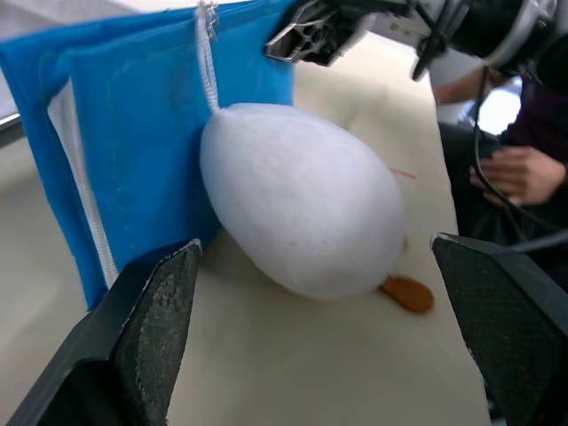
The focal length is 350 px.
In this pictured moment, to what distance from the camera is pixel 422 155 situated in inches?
10.46

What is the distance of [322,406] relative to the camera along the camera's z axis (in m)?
0.108

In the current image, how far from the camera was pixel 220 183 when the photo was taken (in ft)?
0.371

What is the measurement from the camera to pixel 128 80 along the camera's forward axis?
0.086 metres

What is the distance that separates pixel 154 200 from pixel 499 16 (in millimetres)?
280

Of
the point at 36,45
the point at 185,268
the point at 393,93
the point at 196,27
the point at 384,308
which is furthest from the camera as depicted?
the point at 393,93

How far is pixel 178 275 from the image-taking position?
82mm

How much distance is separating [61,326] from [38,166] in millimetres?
54

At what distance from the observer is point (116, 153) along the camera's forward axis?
8.8 cm

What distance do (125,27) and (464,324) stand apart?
108mm

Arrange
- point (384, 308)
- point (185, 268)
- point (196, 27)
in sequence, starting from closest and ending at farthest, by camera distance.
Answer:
point (185, 268)
point (196, 27)
point (384, 308)

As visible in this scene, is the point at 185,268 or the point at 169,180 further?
the point at 169,180

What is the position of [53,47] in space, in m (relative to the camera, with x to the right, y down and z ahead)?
(-0.046, -0.033, 0.069)

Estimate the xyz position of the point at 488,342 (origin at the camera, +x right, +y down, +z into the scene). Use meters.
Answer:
(0.043, 0.028, 0.074)

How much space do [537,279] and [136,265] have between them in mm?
79

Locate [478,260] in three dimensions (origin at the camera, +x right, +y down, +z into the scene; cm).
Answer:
(4.3, 1.1, 7.7)

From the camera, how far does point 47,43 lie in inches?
2.67

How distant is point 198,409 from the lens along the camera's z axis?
0.098 metres

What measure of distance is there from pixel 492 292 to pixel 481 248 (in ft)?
0.036

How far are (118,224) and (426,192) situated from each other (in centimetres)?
19.2

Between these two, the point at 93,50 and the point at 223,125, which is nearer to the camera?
the point at 93,50

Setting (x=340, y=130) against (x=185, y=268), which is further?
(x=340, y=130)

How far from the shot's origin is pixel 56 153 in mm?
77
